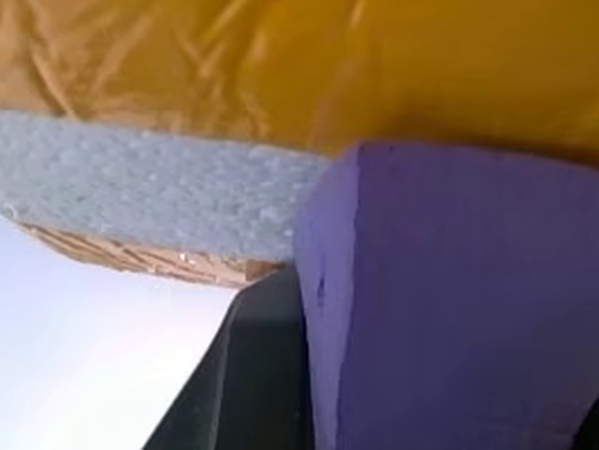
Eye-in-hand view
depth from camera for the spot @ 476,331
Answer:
6.1cm.
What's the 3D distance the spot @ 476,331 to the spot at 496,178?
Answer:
1.1cm.
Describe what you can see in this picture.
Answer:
A close-up shows a grey, speckled, foam-like piece with shiny orange-brown wrapping on its sides, next to a purple pad and a dark part, with a pale background at the lower left.
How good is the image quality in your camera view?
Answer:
The image is soft and low in detail, with a very bright area at the lower left.
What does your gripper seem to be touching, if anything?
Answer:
A grey, foam-like piece with shiny orange-brown wrapping
